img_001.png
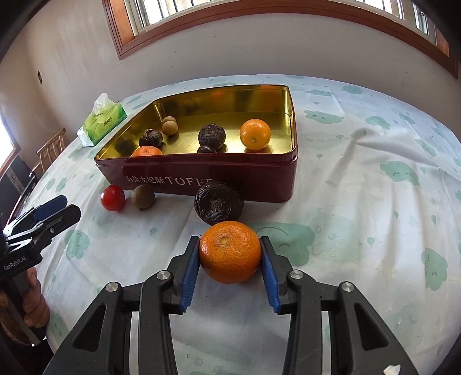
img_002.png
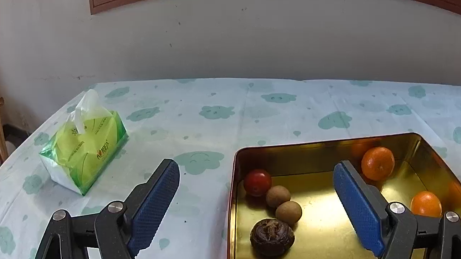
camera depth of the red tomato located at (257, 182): 21.4 cm.
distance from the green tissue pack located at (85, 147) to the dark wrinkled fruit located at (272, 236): 25.4 cm.
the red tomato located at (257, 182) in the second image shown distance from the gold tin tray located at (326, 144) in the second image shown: 8.6 cm.
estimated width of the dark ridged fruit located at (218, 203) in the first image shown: 3.7 cm.
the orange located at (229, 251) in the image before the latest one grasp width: 3.8 cm.
